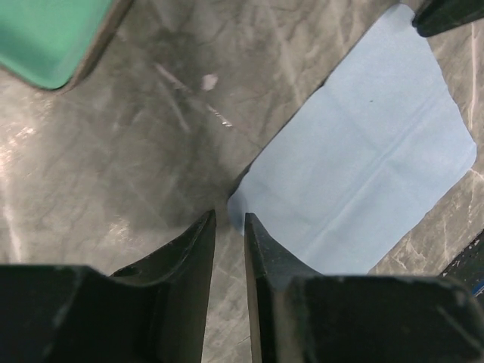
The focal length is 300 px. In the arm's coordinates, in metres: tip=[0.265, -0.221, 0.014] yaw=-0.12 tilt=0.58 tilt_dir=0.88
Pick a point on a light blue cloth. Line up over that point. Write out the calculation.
Light blue cloth: at (379, 144)
Where the gripper would land: (225, 213)
Offset right in the image ~ 0.092 m
Offset up in the image ~ 0.029 m
Image right, in the arm's axes = (cos(yaw), sin(yaw)) = (cos(-0.12), sin(-0.12)) = (0.993, -0.120)
Image up, in the arm's axes = (-sin(yaw), cos(yaw)) = (0.120, 0.993)
Move = offset right * image right + offset up * image up = 0.092 * (0.993, -0.120) + 0.029 * (0.120, 0.993) = (0.095, 0.018) m
New position = tip + move = (0.265, -0.221) + (0.095, 0.018) = (0.360, -0.203) m
Distance to move = sqrt(0.095**2 + 0.018**2) = 0.097 m
Lined up before moving (within 0.02 m)? 0.097 >= 0.02, so no
